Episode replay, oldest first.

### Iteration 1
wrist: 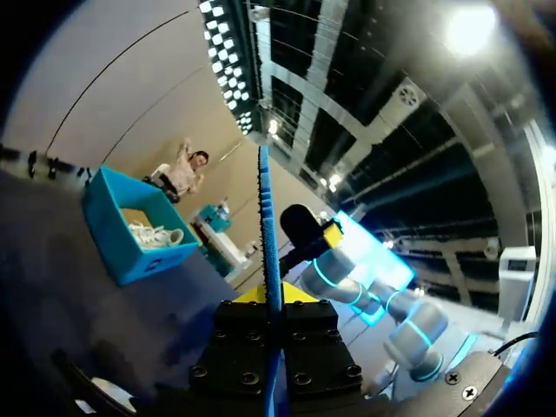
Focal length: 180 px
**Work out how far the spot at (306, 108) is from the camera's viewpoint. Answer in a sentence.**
That's 4.89 metres.

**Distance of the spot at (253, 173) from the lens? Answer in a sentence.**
The spot at (253, 173) sits about 2.59 metres away.

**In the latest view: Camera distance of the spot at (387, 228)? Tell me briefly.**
Estimated at 5.74 metres.

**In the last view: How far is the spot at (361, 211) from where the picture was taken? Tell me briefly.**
Looks like 6.35 metres.


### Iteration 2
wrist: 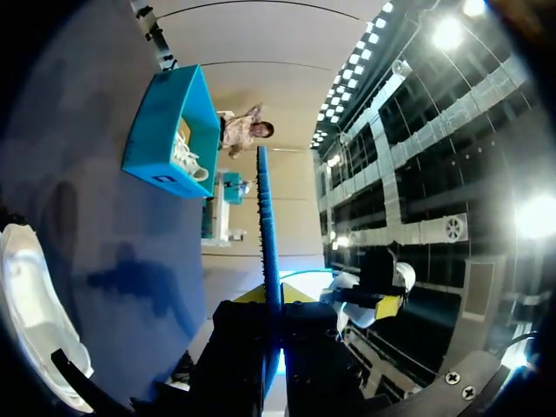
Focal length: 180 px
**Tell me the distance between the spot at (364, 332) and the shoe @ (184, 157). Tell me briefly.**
Straight line: 6.89 metres.

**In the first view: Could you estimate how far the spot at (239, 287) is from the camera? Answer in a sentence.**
It's about 2.19 metres away.


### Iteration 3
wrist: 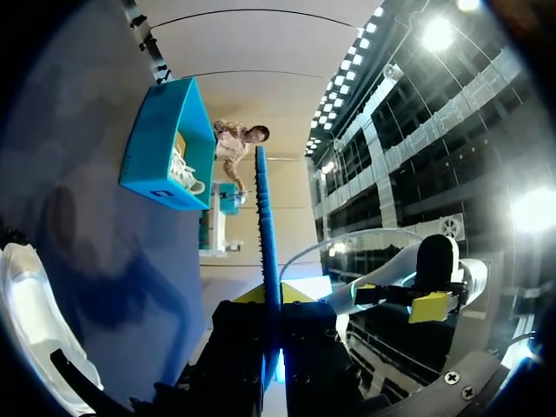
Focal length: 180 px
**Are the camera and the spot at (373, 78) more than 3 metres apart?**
yes

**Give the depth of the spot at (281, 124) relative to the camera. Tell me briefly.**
2.36 metres from the camera.

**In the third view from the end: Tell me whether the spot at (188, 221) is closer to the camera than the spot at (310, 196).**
yes

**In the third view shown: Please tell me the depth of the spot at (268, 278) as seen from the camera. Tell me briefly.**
Estimated at 0.09 metres.

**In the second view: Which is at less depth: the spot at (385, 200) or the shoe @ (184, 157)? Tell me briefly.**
Looks like the shoe @ (184, 157).

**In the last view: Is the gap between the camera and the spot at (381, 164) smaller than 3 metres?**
no

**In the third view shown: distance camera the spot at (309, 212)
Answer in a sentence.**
I'd estimate 2.56 metres.

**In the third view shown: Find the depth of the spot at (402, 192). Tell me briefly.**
Somewhere near 4.34 metres.

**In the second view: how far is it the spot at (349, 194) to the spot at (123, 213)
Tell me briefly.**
Approximately 6.59 metres.

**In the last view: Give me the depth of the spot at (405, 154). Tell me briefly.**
Looks like 3.79 metres.

